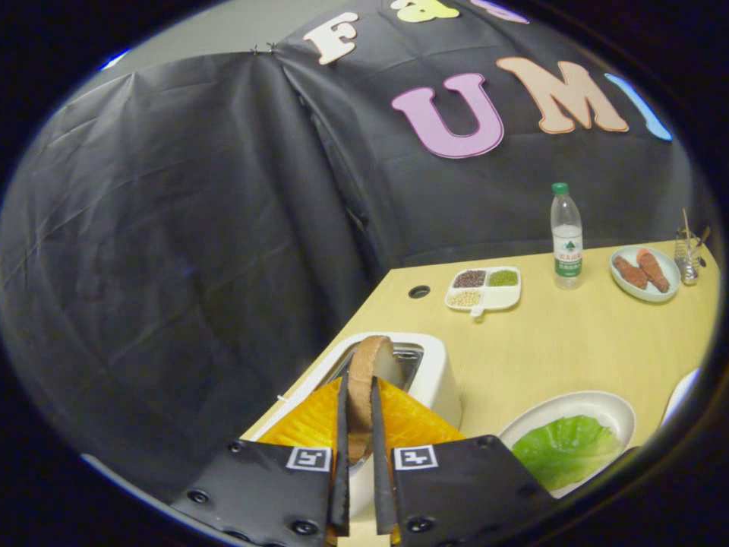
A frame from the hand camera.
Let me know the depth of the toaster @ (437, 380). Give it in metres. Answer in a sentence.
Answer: The toaster @ (437, 380) sits 0.167 m from the camera.
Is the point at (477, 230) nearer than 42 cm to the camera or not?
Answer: No.
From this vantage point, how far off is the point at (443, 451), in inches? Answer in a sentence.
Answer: Along the camera's viewing axis, the point at (443, 451) is 2.3 in out.
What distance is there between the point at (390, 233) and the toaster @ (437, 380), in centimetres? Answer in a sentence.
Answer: A straight line from the point at (390, 233) to the toaster @ (437, 380) would be 83.7 cm long.
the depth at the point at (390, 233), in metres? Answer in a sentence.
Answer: The point at (390, 233) has a depth from the camera of 0.958 m.
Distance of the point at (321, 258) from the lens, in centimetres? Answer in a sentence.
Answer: The camera is separated from the point at (321, 258) by 86.4 cm.
